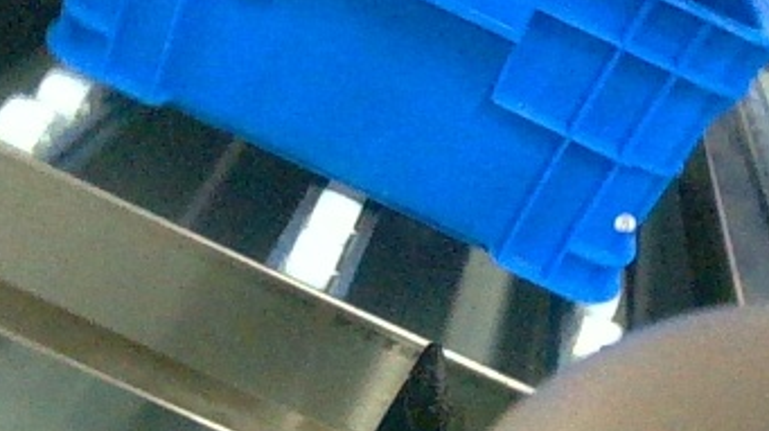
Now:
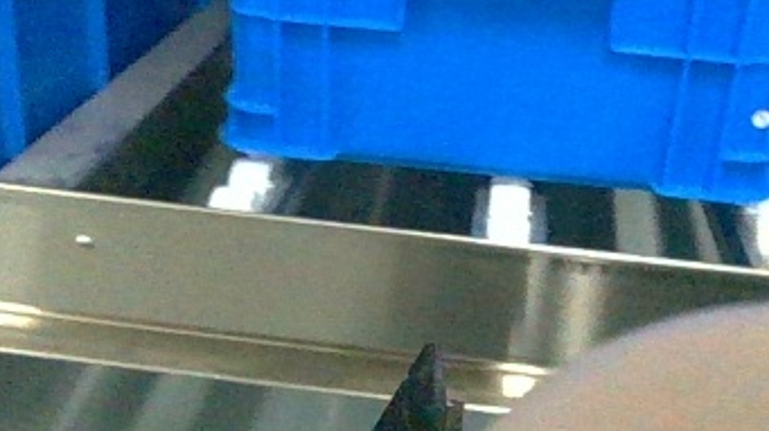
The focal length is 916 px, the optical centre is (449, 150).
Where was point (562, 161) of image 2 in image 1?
[405, 192]
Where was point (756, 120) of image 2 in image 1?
[618, 222]
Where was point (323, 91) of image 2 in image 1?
[170, 30]
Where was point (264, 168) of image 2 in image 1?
[82, 88]
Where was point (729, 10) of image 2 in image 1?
[630, 103]
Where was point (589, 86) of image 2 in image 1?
[458, 127]
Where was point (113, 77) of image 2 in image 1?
out of view
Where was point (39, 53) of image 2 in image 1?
out of view
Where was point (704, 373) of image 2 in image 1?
on the gripper
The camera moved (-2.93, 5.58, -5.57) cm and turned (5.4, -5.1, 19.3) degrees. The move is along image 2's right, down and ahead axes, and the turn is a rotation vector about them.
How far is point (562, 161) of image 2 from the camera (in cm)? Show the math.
Match in image 1: (405, 192)
Lens distortion: small
Without the rotation = (405, 192) rotated by (-5.4, 5.1, -19.3) degrees = (516, 276)
Parallax in y = 276 − 161 = 115 px
Pixels from centre = 276 − 150 = 126 px
Depth = (focal length × move down − pixels from centre × move ahead) / parallax = (916 × 5.58 − 126 × (-5.57)) / 115 = (5111.28 − (-701.82)) / 115 = 5813.1 / 115 = 50.5 cm
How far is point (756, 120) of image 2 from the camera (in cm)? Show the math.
Match in image 1: (618, 222)
Lens distortion: small
Without the rotation = (618, 222) rotated by (-5.4, 5.1, -19.3) degrees = (734, 235)
Parallax in y = 235 − 120 = 115 px
Pixels from centre = 235 − 150 = 85 px
Depth = (focal length × move down − pixels from centre × move ahead) / parallax = (916 × 5.58 − 85 × (-5.57)) / 115 = (5111.28 − (-473.45)) / 115 = 5584.73 / 115 = 48.6 cm
